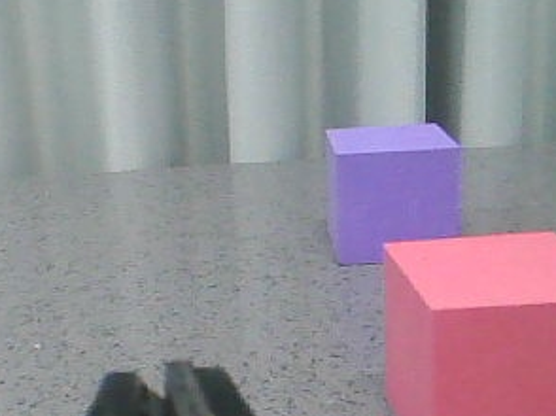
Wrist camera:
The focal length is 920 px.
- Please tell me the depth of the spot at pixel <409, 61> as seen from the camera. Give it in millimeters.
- 708 millimeters
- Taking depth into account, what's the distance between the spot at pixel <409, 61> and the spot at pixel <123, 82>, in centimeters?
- 21 centimeters
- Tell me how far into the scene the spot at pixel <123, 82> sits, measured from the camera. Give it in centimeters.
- 69 centimeters
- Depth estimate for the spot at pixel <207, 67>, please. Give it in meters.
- 0.72 meters
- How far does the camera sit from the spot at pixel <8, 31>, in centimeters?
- 70 centimeters
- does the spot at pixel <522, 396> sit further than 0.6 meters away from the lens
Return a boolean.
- False
